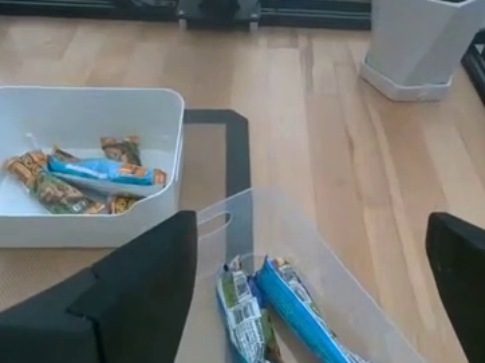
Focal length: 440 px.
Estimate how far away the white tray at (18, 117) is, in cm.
42.9
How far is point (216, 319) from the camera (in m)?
0.362
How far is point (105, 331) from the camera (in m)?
0.060
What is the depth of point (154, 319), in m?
0.078
